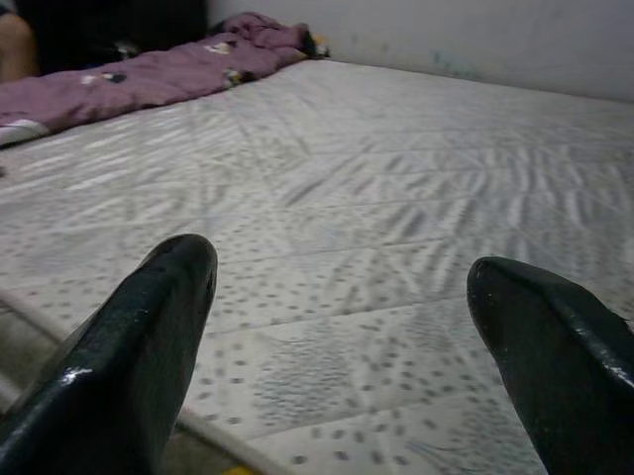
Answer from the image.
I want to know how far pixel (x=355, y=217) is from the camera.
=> ~529 mm
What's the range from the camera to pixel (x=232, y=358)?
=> ~328 mm
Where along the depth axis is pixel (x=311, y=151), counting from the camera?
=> ~723 mm
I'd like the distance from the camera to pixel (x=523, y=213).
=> ~562 mm
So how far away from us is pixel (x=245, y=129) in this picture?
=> ~816 mm
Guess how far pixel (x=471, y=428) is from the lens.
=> ~284 mm
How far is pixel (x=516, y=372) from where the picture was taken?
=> ~81 mm
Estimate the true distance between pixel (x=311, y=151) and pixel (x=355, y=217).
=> ~239 mm
